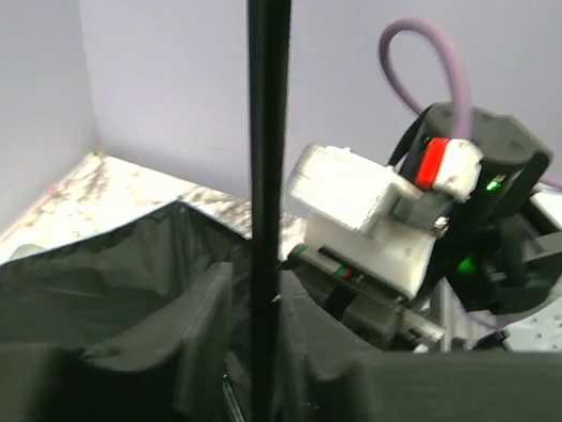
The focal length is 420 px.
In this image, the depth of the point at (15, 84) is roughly 0.623 meters.
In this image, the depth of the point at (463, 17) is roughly 0.577 meters.
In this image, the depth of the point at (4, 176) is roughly 0.652 meters.
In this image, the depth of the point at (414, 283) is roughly 0.188 meters.
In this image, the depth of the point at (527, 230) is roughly 0.286 meters.
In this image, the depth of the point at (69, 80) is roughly 0.741 meters.
